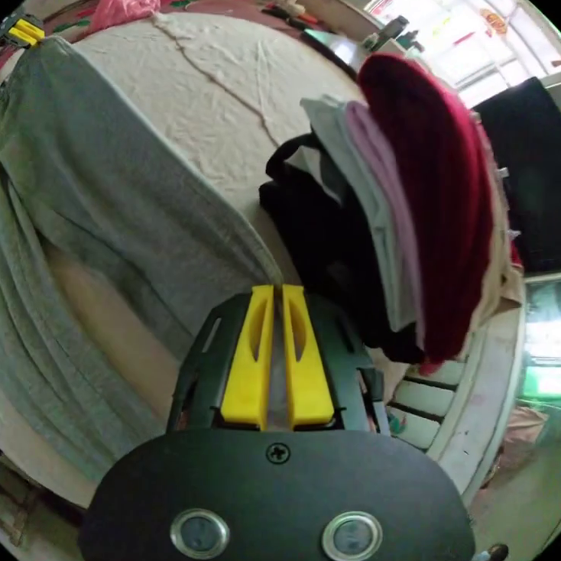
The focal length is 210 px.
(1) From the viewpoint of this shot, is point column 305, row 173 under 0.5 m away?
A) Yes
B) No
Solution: A
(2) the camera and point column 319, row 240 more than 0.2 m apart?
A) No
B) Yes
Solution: B
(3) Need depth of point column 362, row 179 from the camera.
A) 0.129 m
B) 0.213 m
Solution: B
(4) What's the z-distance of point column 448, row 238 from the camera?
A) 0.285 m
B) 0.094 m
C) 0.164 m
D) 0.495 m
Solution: C
